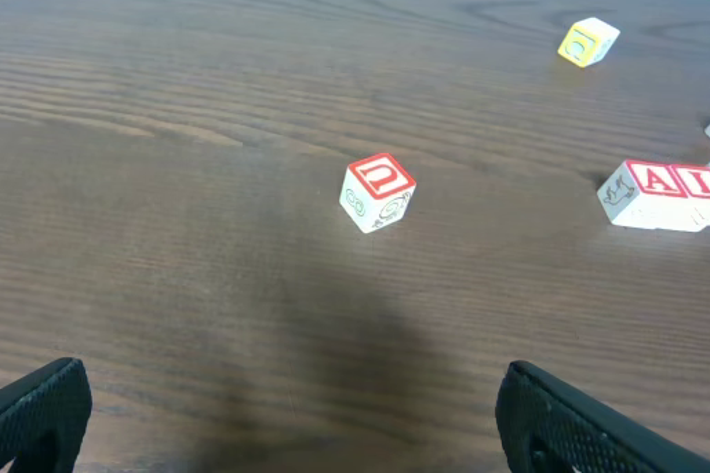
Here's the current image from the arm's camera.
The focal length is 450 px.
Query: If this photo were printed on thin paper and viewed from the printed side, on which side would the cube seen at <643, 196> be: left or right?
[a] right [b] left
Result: a
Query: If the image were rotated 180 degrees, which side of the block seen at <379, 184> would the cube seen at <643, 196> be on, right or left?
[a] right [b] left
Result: b
